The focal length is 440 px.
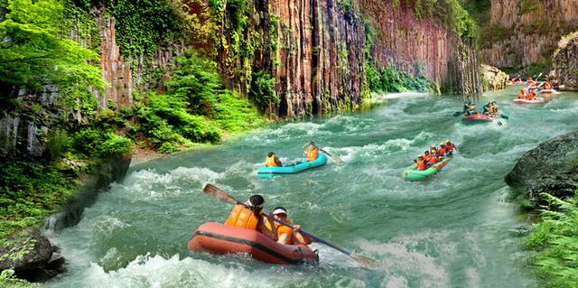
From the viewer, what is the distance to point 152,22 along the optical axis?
1834 cm

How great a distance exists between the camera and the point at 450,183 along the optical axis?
1257 cm

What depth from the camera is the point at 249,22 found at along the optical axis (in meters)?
23.8

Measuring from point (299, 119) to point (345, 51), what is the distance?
865 centimetres

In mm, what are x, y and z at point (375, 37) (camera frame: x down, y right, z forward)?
(-9814, 7943, 40906)

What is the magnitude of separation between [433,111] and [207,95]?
1834 cm

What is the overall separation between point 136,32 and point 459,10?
151 ft

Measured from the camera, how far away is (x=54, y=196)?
9375 mm

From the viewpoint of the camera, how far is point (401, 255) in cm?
803

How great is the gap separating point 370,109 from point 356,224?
23.7 m

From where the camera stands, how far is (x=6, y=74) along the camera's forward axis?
9.08 m

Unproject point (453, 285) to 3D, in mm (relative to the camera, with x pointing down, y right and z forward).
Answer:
(2166, 2518, 6785)

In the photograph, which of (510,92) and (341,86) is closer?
(341,86)

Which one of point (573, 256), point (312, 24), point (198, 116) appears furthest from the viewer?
point (312, 24)

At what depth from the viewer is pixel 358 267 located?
300 inches

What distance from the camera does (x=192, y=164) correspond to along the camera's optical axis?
579 inches

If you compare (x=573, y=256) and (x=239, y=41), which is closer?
(x=573, y=256)

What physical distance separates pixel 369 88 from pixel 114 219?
1218 inches

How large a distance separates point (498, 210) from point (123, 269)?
7.75 m

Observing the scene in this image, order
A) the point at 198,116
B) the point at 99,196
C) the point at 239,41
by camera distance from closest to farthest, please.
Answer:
the point at 99,196, the point at 198,116, the point at 239,41

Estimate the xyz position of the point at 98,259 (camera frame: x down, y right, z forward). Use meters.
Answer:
(2.04, -3.35, 7.83)

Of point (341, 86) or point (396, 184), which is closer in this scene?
point (396, 184)

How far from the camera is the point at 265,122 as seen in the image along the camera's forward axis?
77.5ft
